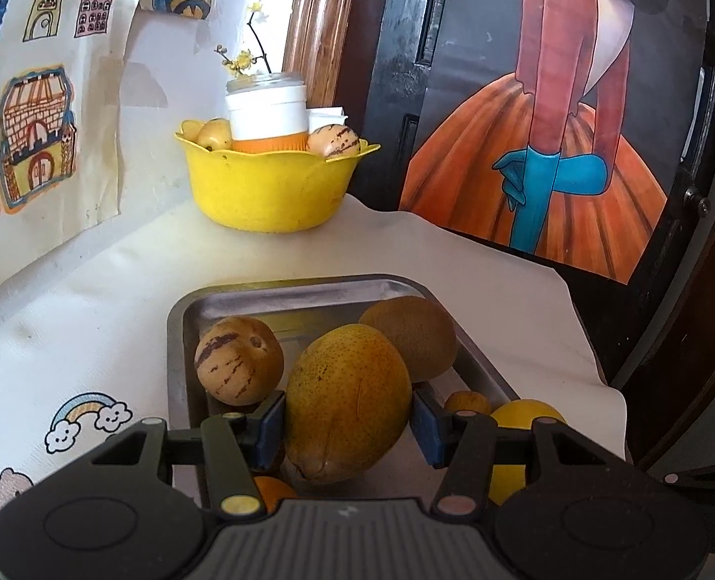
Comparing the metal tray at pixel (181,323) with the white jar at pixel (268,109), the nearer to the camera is the metal tray.
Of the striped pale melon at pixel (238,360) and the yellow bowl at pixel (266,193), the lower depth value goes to the striped pale melon.
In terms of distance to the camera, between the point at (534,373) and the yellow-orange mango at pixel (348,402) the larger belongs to the point at (534,373).
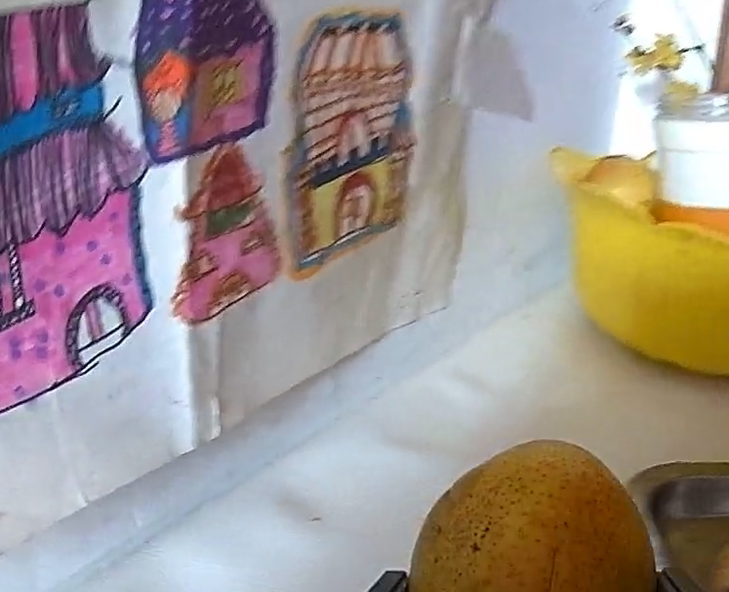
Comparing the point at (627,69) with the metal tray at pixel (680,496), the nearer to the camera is the metal tray at pixel (680,496).
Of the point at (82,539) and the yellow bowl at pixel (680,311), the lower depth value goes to the point at (82,539).
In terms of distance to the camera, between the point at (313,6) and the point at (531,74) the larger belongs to the point at (531,74).
